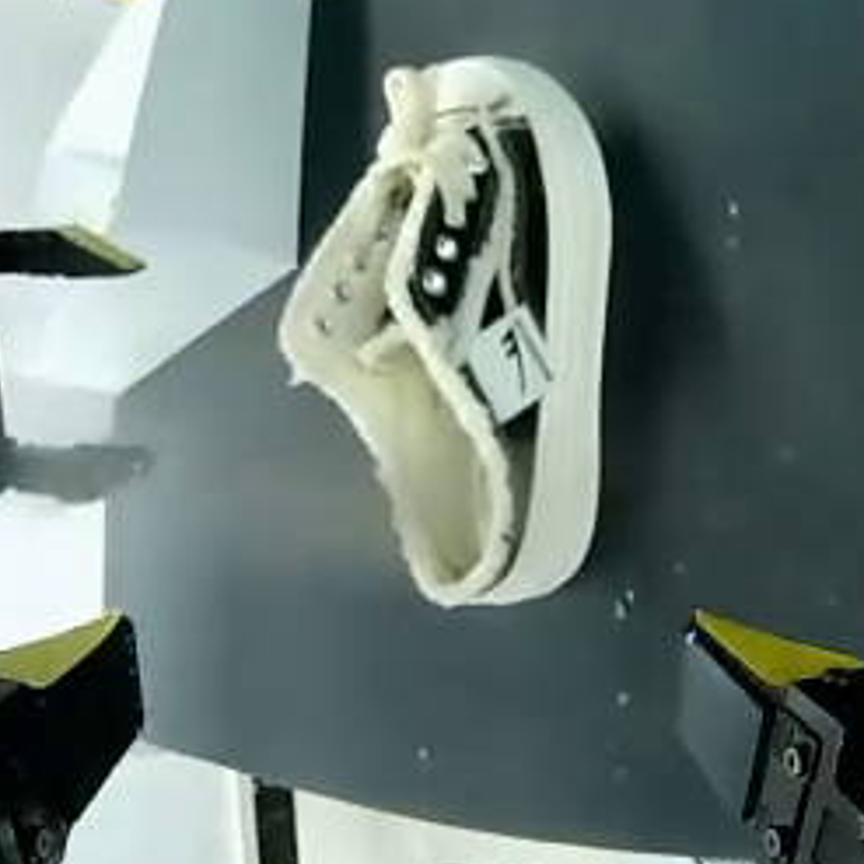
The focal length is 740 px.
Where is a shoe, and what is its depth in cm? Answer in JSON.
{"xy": [445, 313], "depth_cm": 27.5}
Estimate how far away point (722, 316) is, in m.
0.269
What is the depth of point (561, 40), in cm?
36.6
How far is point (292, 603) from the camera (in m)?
0.451
